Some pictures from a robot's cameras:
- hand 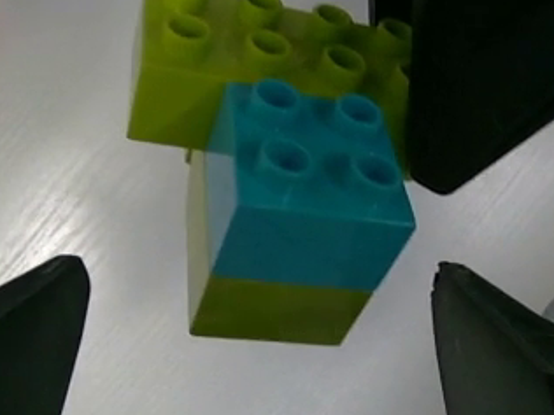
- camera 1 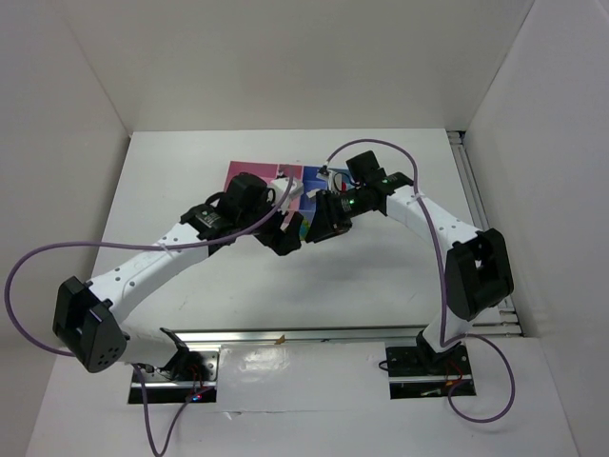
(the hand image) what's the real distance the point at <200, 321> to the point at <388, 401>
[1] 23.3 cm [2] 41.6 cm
1
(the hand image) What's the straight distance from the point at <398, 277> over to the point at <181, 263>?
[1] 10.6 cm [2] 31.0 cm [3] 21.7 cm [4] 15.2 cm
1
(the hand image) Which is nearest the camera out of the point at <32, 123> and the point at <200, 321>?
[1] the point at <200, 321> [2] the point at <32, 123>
1
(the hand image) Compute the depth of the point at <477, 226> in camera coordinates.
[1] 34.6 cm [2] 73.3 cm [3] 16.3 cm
1
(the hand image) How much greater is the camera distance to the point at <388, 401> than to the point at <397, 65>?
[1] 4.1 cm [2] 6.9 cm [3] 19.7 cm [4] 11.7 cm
3
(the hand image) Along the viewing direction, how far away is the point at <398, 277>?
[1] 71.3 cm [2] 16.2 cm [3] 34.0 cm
3
